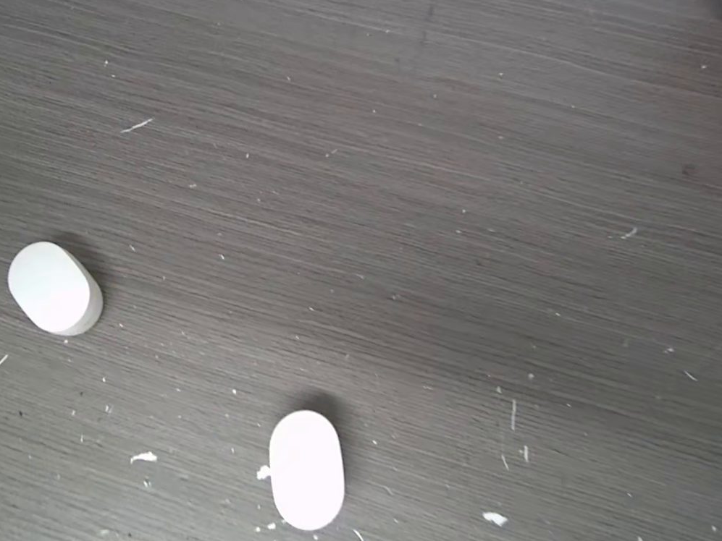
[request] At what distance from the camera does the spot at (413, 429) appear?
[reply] 295 millimeters
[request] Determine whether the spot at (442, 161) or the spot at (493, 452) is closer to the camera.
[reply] the spot at (493, 452)
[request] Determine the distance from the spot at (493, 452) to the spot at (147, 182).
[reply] 281 millimeters
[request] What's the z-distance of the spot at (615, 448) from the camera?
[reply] 298 millimeters
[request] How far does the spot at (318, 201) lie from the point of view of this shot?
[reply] 333 millimeters
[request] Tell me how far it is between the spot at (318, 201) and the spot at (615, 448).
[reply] 233 millimeters
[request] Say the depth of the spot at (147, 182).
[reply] 332 millimeters
